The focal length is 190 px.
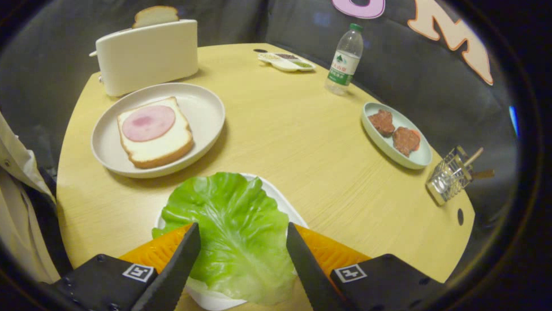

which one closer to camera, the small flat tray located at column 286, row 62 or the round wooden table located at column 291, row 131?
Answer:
The round wooden table.
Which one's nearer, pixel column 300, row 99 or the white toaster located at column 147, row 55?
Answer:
The white toaster located at column 147, row 55.
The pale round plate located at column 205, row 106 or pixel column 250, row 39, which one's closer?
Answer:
The pale round plate located at column 205, row 106.
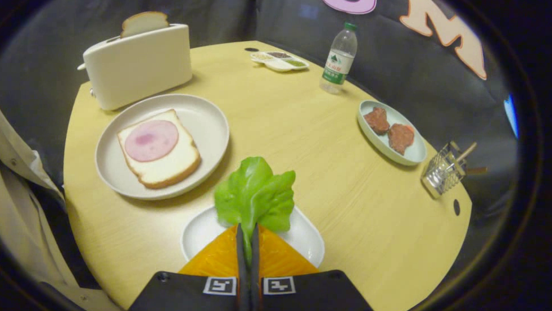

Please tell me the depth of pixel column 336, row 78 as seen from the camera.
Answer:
41.0 cm.
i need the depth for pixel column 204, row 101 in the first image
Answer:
28.8 cm.
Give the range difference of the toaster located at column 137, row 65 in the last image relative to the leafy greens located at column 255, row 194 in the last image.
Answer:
9.0 cm.
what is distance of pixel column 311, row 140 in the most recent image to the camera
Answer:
33.2 cm.
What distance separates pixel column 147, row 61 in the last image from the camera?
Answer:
24.2 cm.
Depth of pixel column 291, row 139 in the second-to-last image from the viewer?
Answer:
30.3 cm.
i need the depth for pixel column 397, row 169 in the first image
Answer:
30.6 cm.
